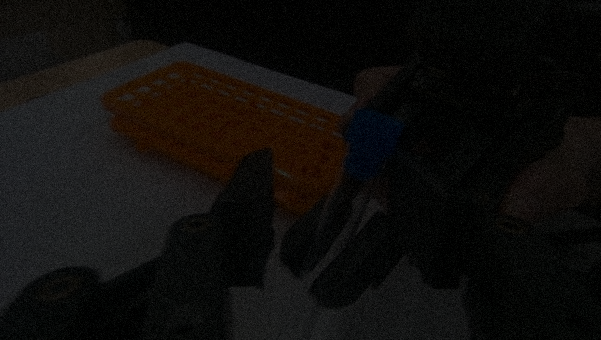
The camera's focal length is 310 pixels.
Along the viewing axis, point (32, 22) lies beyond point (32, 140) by 0.99 metres.
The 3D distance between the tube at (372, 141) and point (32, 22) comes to 1.78 metres.
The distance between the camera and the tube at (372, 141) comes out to 0.10 metres.
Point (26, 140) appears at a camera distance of 0.31 metres.
